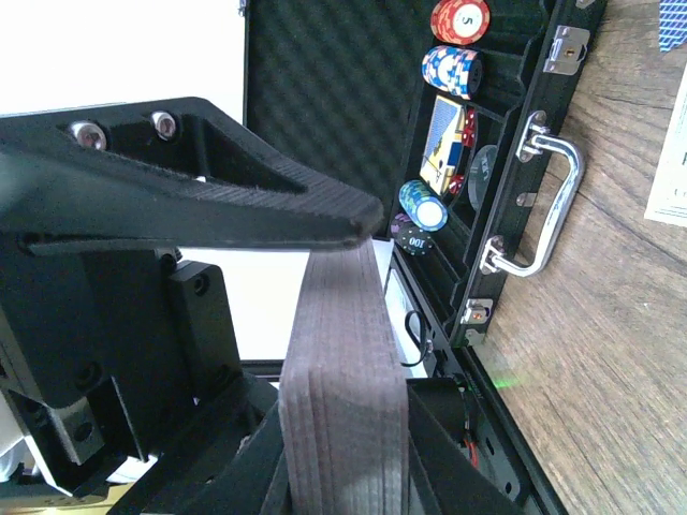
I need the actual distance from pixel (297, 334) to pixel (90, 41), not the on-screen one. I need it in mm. 558
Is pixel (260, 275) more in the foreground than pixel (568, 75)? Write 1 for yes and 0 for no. 0
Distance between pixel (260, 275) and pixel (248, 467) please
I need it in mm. 600
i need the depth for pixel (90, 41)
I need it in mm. 475
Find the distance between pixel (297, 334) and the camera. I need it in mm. 68
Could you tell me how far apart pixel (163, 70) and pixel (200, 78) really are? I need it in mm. 42
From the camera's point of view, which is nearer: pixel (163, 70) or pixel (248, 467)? pixel (248, 467)
